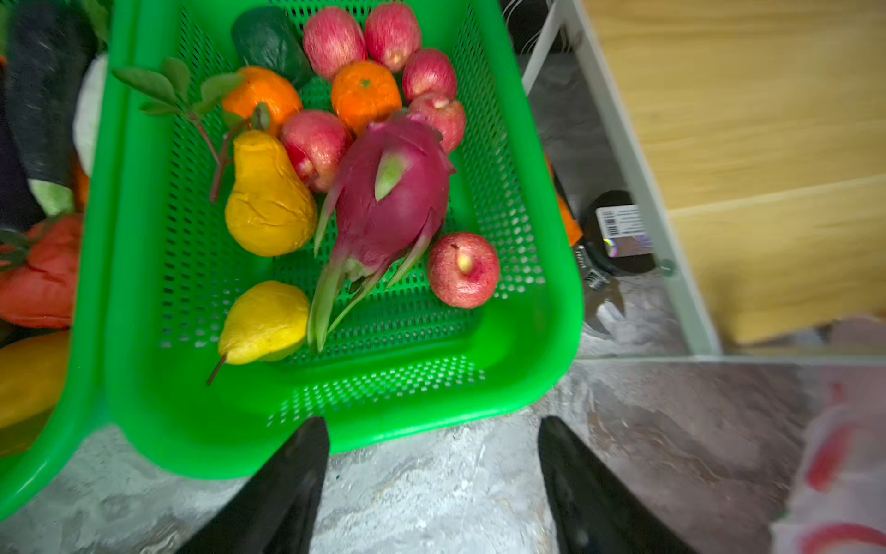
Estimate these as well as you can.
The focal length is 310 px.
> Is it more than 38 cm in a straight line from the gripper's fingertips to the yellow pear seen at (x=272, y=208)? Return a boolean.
false
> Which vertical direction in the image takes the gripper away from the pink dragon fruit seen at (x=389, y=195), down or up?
down
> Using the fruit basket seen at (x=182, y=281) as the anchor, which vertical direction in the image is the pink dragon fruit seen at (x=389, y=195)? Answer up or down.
up
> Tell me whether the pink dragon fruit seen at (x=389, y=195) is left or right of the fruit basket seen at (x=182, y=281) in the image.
right
